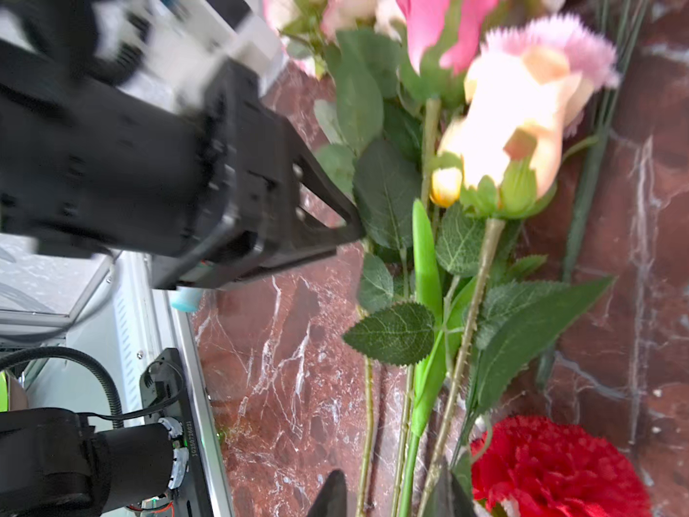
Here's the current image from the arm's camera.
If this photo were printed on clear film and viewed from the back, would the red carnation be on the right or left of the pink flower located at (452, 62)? left
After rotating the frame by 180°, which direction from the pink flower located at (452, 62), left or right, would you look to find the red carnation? left
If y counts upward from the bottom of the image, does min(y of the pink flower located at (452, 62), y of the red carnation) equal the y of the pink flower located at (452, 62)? no
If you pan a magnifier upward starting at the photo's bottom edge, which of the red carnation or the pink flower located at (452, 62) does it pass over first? the red carnation
